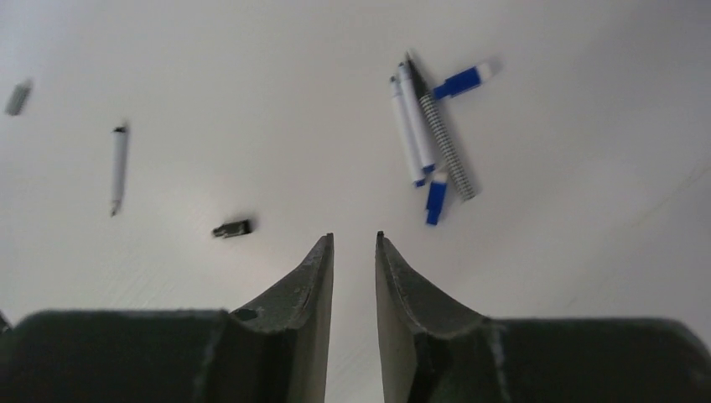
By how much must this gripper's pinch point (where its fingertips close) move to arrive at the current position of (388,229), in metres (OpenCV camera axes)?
(0.026, 0.006, 0.141)

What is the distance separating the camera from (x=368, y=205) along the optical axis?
0.964 ft

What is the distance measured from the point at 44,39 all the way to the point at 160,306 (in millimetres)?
298

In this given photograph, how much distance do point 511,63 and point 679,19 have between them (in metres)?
0.103

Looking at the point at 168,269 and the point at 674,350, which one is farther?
the point at 168,269

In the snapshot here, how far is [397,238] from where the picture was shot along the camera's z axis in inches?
11.41

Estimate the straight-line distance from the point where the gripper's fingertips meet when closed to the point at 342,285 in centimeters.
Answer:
16.4

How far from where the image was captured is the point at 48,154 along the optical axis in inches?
14.87

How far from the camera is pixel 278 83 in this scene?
306mm

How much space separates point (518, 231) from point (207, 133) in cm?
27.5

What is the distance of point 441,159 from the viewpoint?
27.8 centimetres

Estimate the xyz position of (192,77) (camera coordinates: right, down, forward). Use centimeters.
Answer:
(-15.1, -11.3, 32.7)

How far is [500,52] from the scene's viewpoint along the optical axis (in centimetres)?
26.1

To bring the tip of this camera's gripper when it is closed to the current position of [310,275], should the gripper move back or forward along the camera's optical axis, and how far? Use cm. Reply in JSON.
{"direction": "back", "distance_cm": 5.1}

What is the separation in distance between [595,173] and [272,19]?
279 mm

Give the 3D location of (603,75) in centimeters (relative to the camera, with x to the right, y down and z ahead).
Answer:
(16.8, -8.7, 24.6)

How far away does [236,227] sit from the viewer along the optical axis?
317 millimetres

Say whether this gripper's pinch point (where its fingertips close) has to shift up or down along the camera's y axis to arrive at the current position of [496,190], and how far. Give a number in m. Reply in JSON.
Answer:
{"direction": "up", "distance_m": 0.025}

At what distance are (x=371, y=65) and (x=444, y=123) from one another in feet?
0.244

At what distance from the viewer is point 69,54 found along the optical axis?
361 mm

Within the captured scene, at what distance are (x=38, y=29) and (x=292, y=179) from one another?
321 millimetres

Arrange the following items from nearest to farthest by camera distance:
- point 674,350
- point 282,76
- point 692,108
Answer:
point 674,350
point 692,108
point 282,76

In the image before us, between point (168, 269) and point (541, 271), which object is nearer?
point (541, 271)

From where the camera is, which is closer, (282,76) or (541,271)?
(541,271)

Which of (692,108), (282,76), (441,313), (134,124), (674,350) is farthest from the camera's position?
(134,124)

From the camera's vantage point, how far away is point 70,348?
32mm

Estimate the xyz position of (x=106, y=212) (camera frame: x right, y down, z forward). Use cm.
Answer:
(-25.5, 1.1, 36.2)
